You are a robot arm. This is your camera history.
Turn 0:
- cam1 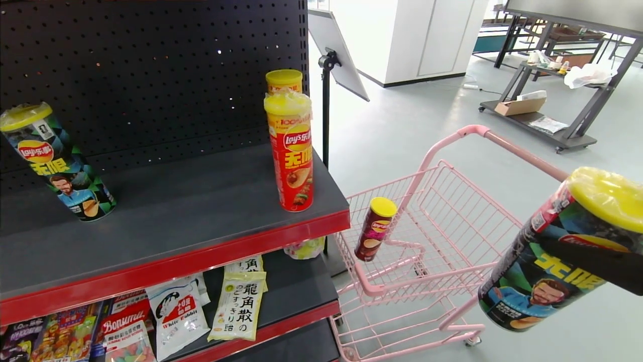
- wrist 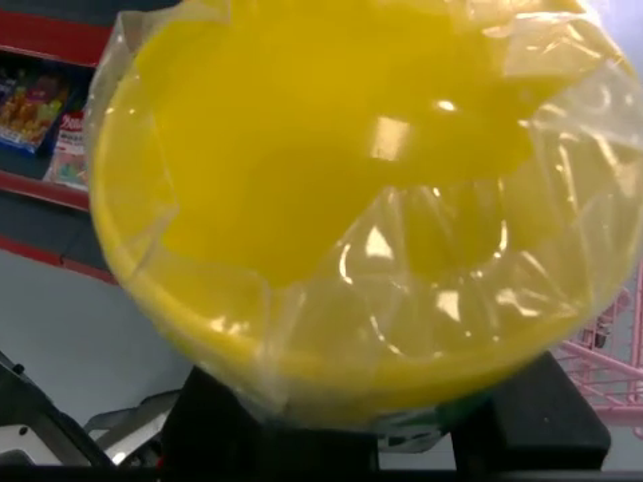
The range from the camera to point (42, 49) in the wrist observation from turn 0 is forty-five centimetres.
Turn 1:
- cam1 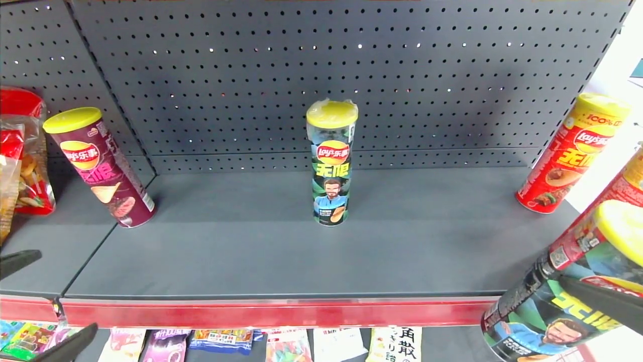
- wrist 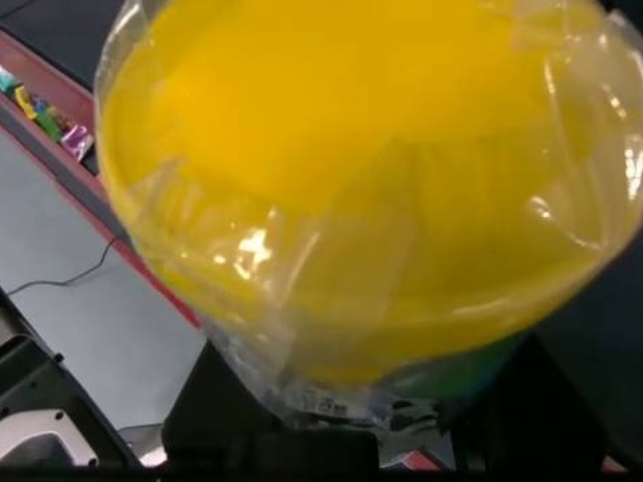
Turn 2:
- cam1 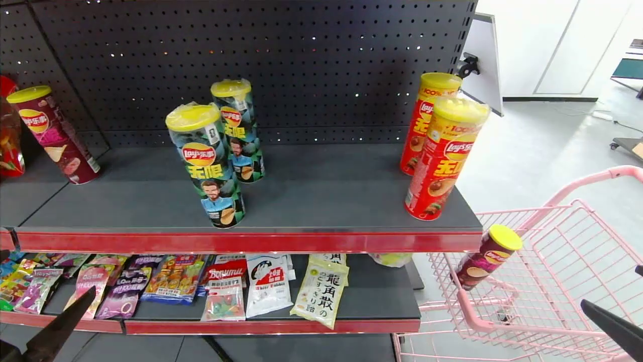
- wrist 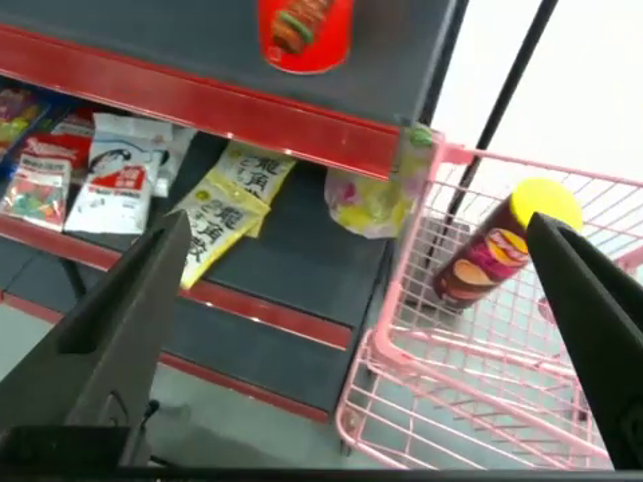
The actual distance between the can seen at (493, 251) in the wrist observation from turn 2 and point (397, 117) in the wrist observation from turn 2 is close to twenty-three centimetres.
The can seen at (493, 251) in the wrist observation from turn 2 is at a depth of forty-five centimetres.
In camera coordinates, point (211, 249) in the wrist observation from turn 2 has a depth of sixty-eight centimetres.
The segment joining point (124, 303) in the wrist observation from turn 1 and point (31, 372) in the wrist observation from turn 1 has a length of ninety-three centimetres.
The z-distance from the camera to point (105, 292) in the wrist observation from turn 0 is one hundred twenty-six centimetres.
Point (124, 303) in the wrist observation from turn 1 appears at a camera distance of one hundred thirty-one centimetres.
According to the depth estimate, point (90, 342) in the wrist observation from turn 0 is one hundred twenty-two centimetres from the camera.
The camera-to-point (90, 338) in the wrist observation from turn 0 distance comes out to one hundred twenty-three centimetres.
